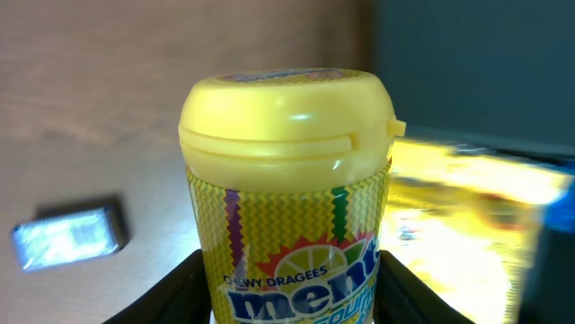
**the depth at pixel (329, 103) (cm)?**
About 6 centimeters.

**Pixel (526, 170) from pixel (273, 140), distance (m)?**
About 0.20 meters.

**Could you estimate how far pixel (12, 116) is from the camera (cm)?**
About 24 centimeters.

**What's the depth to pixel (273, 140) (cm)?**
About 6 centimeters.

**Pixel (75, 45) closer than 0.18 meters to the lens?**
No.

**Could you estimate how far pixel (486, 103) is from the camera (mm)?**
About 176 millimeters.

